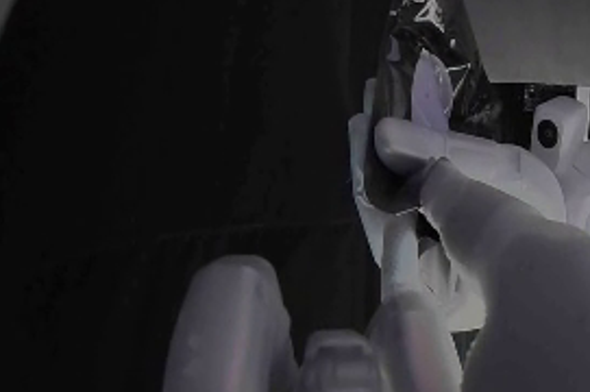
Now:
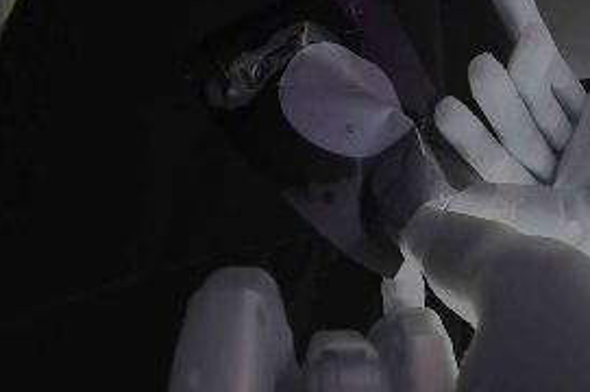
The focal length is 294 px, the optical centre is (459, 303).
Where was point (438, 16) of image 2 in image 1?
[348, 8]
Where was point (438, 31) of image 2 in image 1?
[346, 23]
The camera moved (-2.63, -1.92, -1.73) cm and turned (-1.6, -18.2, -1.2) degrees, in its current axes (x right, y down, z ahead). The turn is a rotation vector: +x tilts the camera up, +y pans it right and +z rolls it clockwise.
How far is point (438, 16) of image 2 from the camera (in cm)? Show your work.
In image 1: (348, 8)
Lens distortion: too large to triangulate
Estimated depth ~ 65.9 cm
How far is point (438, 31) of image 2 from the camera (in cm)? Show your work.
In image 1: (346, 23)
Lens distortion: too large to triangulate
Estimated depth ~ 67.2 cm
